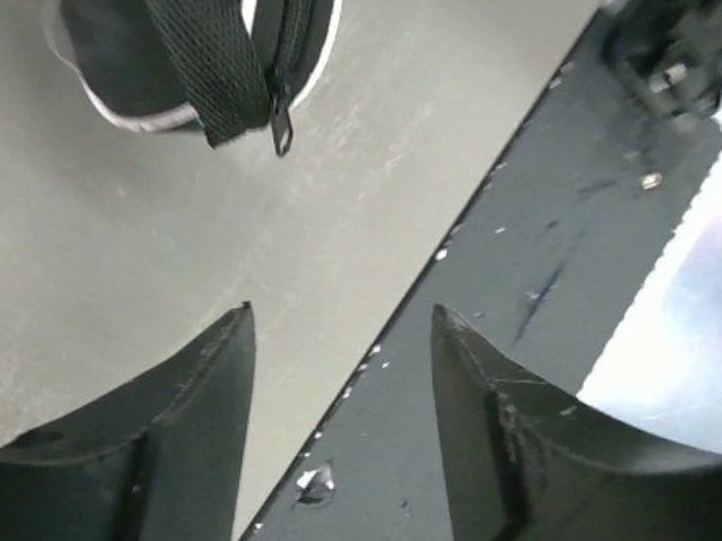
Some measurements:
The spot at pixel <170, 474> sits 7.8 cm from the camera.
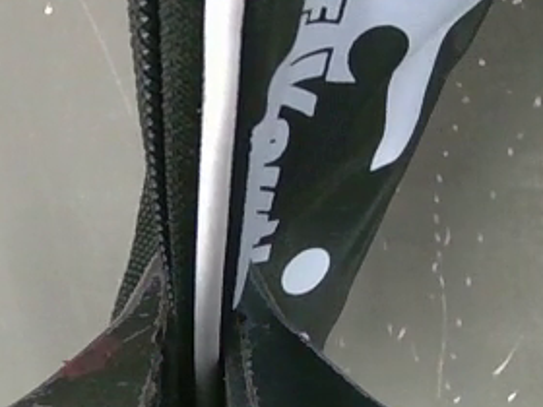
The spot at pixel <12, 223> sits 37.3 cm from the camera.
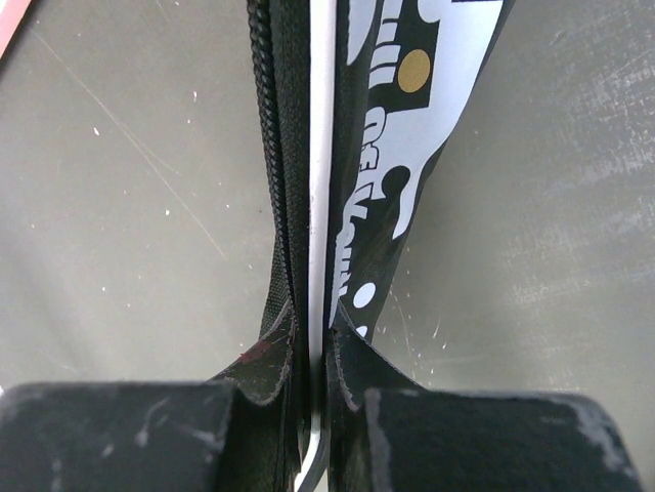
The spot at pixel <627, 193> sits 18.3 cm from the camera.
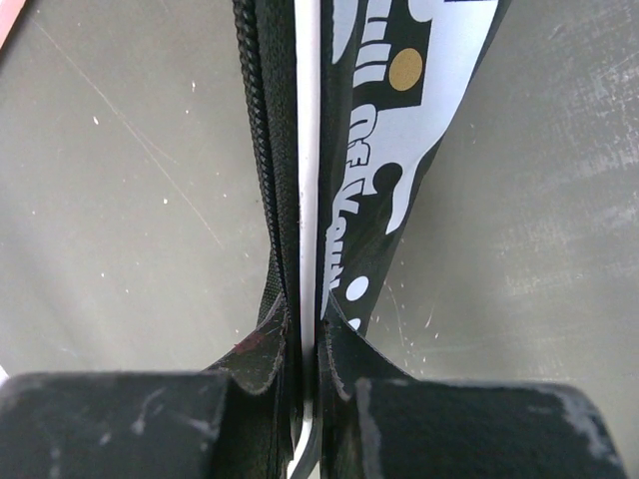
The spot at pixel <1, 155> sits 40.4 cm from the camera.
